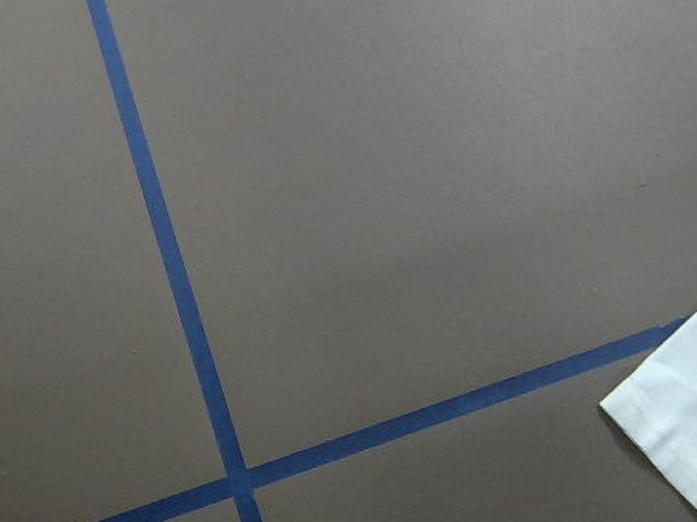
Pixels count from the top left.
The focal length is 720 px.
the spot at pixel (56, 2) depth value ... 405 mm
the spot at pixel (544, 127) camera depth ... 410 mm
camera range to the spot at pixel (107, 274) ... 368 mm
